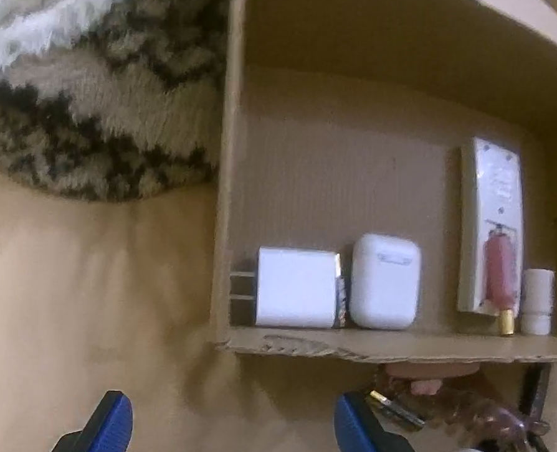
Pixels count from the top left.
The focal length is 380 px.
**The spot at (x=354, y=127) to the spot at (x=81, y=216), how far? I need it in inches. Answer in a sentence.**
The 3D distance between the spot at (x=354, y=127) and the spot at (x=81, y=216) comes to 7.2 in.

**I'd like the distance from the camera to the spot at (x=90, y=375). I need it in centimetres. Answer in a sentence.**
Along the camera's viewing axis, the spot at (x=90, y=375) is 17.3 cm out.

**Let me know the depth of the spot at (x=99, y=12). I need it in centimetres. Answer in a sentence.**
Seen from the camera, the spot at (x=99, y=12) lies at a depth of 18.1 cm.

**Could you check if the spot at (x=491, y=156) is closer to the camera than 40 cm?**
Yes.

